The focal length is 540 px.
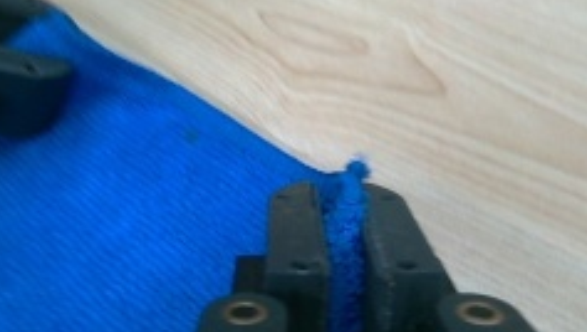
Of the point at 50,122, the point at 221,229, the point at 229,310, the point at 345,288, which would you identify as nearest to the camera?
the point at 229,310

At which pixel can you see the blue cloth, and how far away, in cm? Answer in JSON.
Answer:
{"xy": [11, 268], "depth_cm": 11.6}

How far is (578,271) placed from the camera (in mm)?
116

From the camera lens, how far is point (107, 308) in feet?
0.343

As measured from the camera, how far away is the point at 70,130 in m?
0.142

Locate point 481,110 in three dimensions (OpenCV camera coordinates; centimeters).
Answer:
(4.8, -1.4, 13.9)

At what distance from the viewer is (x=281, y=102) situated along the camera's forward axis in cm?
14.9

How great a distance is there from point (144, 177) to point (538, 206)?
92 millimetres

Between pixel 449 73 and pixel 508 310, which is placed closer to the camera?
pixel 508 310

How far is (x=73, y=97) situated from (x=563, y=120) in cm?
12.8

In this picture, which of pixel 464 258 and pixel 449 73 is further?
pixel 449 73

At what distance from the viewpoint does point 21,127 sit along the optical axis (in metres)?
0.137

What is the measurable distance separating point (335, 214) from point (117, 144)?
0.212 feet

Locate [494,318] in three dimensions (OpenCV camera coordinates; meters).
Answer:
(0.025, 0.019, 0.067)

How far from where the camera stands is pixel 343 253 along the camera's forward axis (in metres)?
0.091

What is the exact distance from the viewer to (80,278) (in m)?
0.111

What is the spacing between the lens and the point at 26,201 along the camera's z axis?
129mm

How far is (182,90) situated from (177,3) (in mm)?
42
